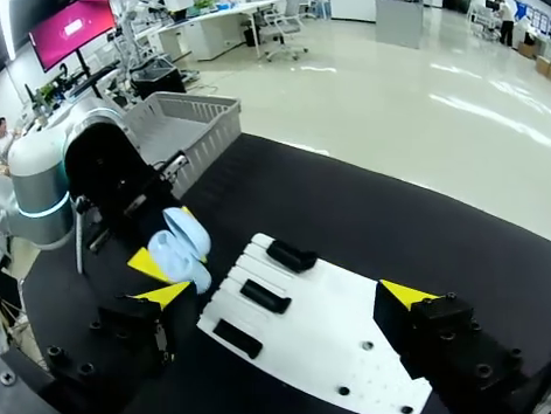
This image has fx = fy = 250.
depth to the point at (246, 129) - 187.9 centimeters
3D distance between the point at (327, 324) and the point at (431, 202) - 24.6 centimeters
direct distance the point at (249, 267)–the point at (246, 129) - 171.5 centimeters
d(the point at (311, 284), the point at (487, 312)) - 25.3 centimeters
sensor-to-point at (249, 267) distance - 32.1 centimeters
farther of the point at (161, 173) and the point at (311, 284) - the point at (311, 284)
